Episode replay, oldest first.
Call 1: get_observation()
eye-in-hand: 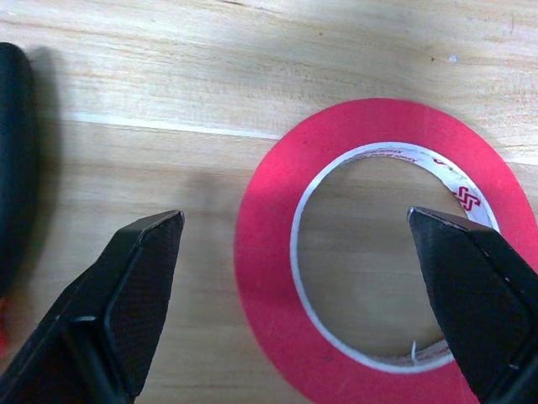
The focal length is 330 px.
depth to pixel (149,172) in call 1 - 12.0 cm
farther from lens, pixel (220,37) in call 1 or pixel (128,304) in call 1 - pixel (220,37) in call 1
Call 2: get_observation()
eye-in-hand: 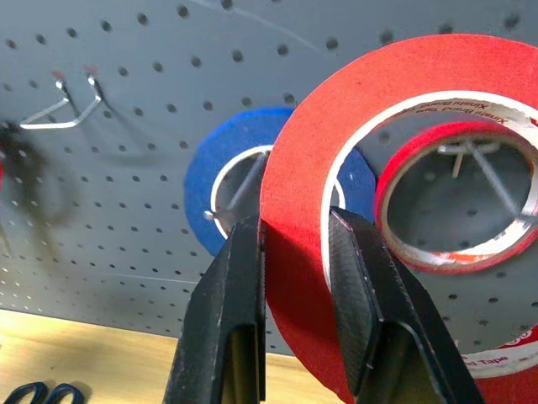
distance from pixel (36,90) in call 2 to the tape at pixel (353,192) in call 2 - 21.9 cm
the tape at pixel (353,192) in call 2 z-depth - 18.5 cm
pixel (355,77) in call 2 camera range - 9.4 cm
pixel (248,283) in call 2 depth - 6.5 cm
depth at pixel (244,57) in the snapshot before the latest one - 13.7 cm
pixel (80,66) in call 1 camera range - 12.4 cm
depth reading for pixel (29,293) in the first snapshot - 10.2 cm
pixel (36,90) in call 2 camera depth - 22.3 cm
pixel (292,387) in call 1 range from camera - 10.8 cm
